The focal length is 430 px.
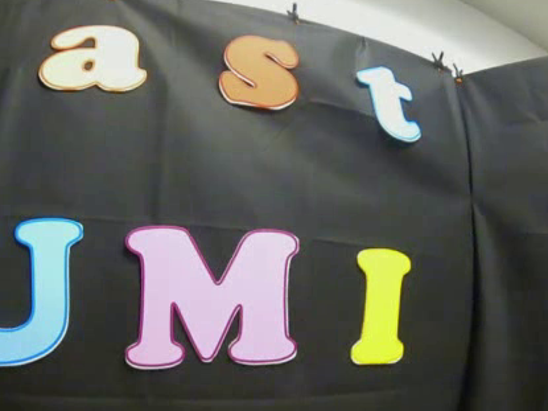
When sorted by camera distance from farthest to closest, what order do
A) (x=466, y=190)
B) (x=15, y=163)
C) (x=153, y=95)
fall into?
(x=466, y=190)
(x=153, y=95)
(x=15, y=163)

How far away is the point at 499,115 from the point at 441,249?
21.17 inches

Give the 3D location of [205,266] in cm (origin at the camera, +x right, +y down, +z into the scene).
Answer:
(-13.6, 13.5, 83.2)

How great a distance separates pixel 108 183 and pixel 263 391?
579 mm

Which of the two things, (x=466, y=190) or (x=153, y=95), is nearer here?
(x=153, y=95)

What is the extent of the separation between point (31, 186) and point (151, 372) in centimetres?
48.3

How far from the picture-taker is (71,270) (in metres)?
0.736

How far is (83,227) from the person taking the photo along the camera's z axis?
76.4cm

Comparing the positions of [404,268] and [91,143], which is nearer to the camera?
[91,143]

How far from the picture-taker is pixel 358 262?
0.954 m

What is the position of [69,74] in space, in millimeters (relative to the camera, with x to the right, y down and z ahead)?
(-413, -353, 820)

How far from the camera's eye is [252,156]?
0.919 m

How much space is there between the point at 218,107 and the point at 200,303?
0.478 m

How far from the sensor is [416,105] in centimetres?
113.2

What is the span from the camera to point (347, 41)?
3.593 ft

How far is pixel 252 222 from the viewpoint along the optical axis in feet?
2.913

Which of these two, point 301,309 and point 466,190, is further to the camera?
point 466,190

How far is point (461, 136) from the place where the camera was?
1177 millimetres

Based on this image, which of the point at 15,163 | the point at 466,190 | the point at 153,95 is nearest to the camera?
the point at 15,163

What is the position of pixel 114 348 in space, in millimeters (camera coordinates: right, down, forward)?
(-303, 300, 728)

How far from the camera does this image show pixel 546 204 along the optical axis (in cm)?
98.7

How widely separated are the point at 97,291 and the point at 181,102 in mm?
482

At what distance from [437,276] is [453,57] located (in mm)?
836
